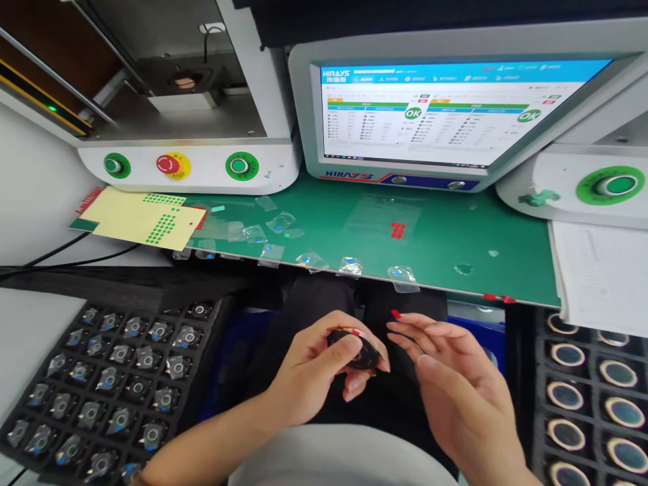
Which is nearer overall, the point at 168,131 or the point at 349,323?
the point at 349,323

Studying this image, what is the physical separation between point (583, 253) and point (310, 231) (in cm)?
37.2

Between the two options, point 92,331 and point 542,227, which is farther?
point 92,331

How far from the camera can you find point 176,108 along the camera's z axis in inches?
14.00

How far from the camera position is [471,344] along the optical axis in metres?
0.198

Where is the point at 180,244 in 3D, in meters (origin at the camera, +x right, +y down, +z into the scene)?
(-0.255, 0.003, 0.354)

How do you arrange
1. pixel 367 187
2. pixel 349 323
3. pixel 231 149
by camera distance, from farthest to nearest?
1. pixel 367 187
2. pixel 231 149
3. pixel 349 323

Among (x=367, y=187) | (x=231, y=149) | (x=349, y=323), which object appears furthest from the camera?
(x=367, y=187)

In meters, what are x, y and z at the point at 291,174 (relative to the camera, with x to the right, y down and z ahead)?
(-0.059, -0.158, 0.374)

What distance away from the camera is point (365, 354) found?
171 mm

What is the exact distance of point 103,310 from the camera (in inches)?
17.91

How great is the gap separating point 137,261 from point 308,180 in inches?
24.77

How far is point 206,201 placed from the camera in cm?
39.2

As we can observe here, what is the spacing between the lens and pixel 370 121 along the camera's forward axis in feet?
0.855

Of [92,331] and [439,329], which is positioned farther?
[92,331]

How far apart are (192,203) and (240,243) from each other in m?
0.159

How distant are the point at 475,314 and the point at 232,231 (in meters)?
1.017

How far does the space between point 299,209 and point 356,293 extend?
0.267m

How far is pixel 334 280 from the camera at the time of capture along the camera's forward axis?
0.399 m

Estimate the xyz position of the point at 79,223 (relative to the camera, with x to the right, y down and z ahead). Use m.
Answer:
(-0.499, -0.052, 0.384)

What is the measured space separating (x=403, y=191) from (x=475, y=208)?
0.110m

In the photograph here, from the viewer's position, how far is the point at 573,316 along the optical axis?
0.995ft

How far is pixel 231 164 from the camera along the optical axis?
1.099ft
